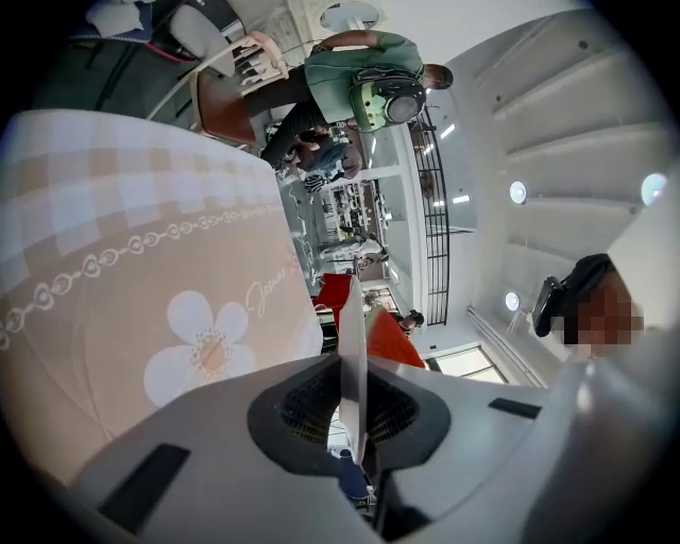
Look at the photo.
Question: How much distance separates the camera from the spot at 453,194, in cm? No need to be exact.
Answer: 528

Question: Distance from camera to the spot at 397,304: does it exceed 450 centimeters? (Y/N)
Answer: Y.

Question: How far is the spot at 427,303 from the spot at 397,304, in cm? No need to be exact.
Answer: 138

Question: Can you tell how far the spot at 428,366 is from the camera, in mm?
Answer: 4067

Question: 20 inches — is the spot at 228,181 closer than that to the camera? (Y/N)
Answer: Y.

